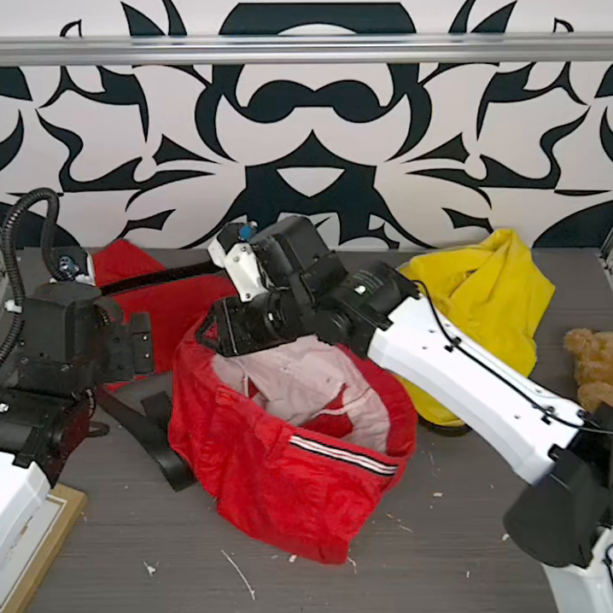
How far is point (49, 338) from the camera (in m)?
0.541
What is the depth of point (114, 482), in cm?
93.0
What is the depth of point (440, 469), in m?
0.953
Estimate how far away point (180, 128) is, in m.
1.070
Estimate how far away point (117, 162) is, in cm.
112.5
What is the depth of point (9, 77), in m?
0.991
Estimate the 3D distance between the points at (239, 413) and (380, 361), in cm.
23.3
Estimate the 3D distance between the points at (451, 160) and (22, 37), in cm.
70.4
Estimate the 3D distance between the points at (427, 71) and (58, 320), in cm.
72.6
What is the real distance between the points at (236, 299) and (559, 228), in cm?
79.0
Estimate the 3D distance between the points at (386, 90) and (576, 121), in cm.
32.3
